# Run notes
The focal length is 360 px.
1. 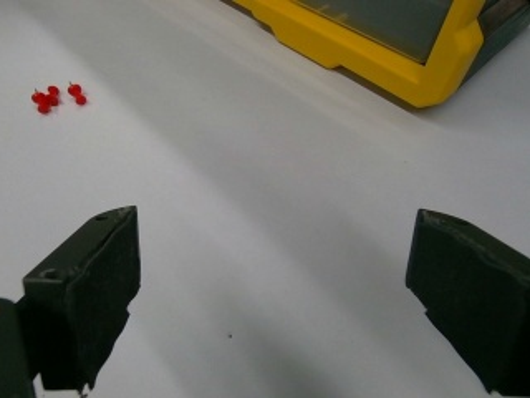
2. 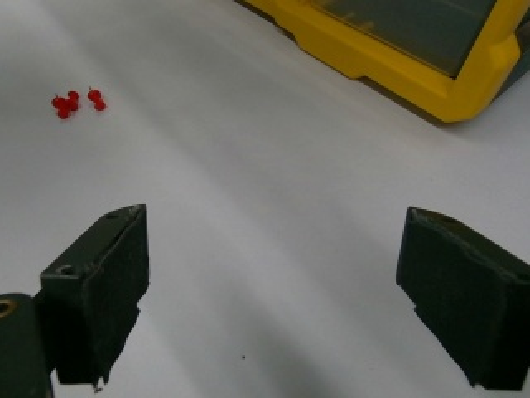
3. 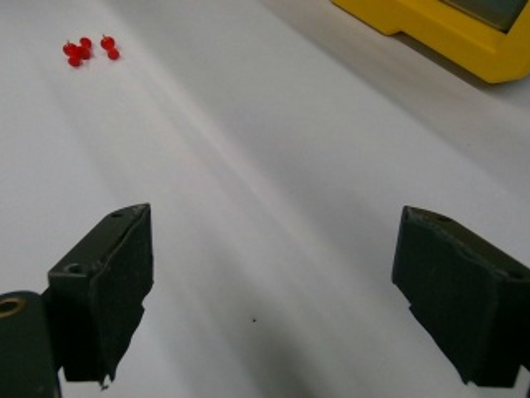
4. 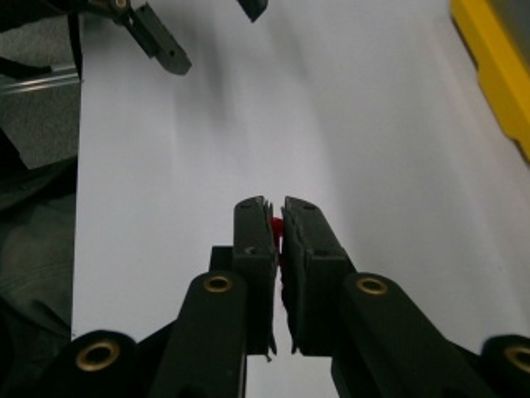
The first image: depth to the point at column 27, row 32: 11 inches
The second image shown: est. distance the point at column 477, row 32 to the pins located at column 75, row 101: 9 inches
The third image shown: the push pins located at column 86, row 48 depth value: 9 inches
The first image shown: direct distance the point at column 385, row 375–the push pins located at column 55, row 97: 10 inches
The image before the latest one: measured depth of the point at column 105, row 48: 9 inches
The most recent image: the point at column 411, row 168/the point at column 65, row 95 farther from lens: the point at column 65, row 95
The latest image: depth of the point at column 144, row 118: 11 inches
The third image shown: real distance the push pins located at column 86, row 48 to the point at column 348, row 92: 7 inches
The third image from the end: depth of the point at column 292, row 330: 6 inches
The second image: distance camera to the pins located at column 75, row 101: 9 inches
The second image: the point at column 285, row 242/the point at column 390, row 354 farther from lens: the point at column 285, row 242
